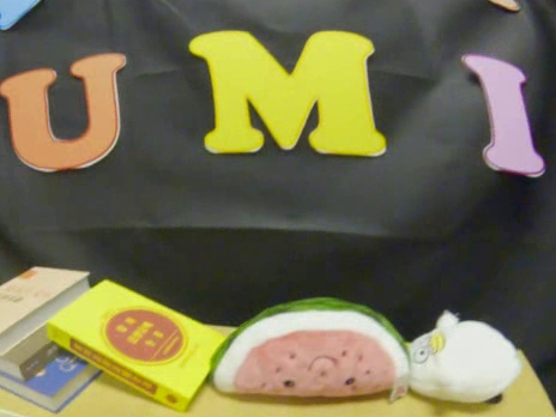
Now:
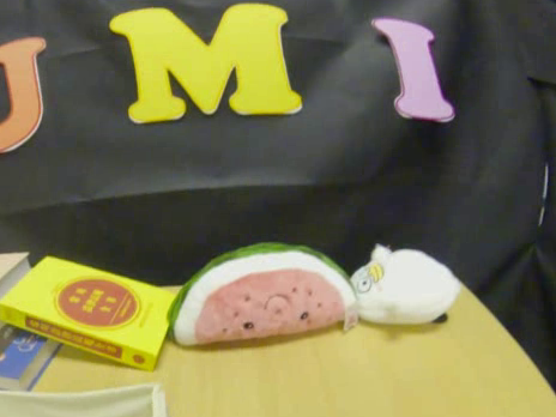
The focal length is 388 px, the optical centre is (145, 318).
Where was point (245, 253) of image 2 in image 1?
[299, 307]
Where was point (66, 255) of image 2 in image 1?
[125, 282]
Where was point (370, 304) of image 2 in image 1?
[423, 377]
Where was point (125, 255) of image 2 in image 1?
[183, 290]
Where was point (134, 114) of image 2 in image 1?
[211, 143]
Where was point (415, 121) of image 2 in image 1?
[503, 174]
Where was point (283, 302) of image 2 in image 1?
[329, 365]
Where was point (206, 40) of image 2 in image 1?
[288, 68]
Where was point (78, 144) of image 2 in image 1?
[152, 168]
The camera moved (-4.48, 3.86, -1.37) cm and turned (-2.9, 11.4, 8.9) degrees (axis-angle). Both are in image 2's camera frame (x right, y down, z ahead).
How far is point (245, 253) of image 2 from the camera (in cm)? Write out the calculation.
Same point in image 1: (299, 307)
Lens distortion: too large to triangulate
Estimated depth ≈ 56.1 cm
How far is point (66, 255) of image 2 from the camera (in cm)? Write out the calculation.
Same point in image 1: (125, 282)
Lens distortion: too large to triangulate
Estimated depth ≈ 86.6 cm
